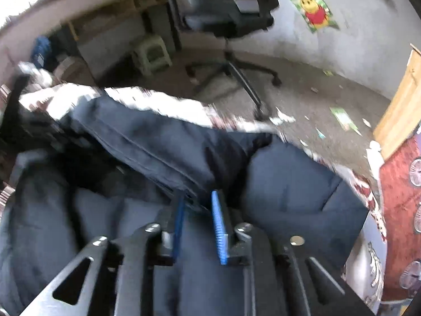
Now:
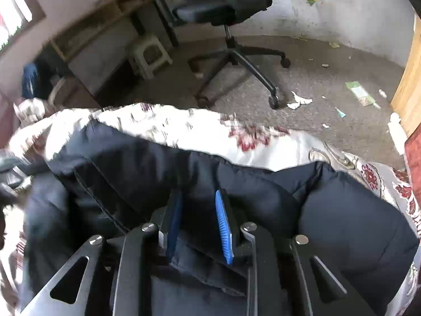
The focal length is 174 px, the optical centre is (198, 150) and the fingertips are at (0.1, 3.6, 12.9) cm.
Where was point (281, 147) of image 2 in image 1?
[243, 127]
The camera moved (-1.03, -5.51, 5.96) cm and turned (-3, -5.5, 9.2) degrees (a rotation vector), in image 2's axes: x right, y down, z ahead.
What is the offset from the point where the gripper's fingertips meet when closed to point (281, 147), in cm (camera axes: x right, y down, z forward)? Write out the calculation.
Same point in image 1: (243, 127)
Lens distortion: small
Corrected for the turn = (243, 127) rotated by (3, 5.5, -9.2) degrees = (257, 108)
Parallax in y = 108 - 147 = -39 px
Pixels from centre = 108 - 150 = -42 px
Depth = (focal length * move down - pixels from centre * move ahead) / parallax = (174 * (-5.51) - (-42) * 5.96) / (-39) = (-958.74 - (-250.32)) / (-39) = -708.42 / (-39) = 18.2 cm
Right of the camera ~ 9.4 cm
Down from the camera ~ -0.3 cm
From the fingertips = (right, down, depth) - fingertips = (9.4, -0.3, 18.2) - (0.1, 3.6, 12.9) = (9.3, -3.9, 5.3) cm
Would closing now pinch that exact spot? no
